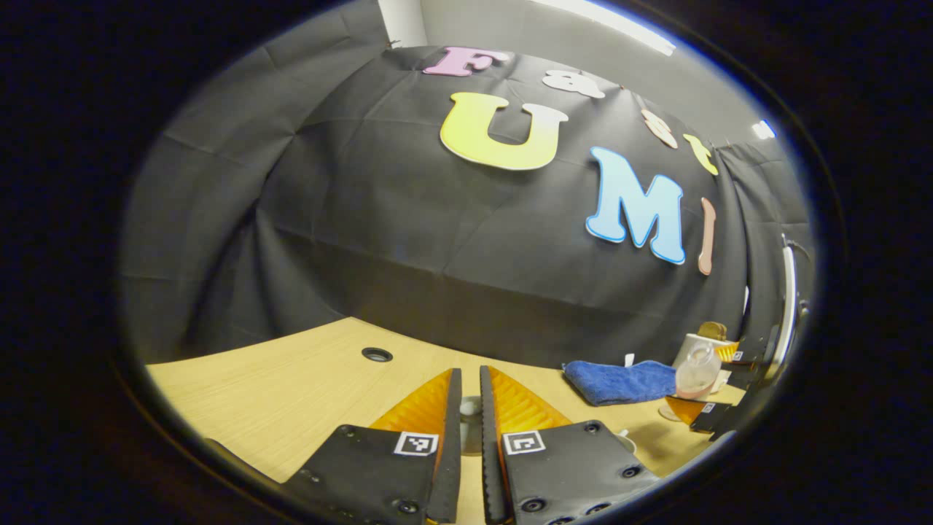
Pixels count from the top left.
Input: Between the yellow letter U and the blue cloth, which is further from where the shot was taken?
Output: the yellow letter U
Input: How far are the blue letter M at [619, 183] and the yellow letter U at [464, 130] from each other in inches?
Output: 18.3 inches
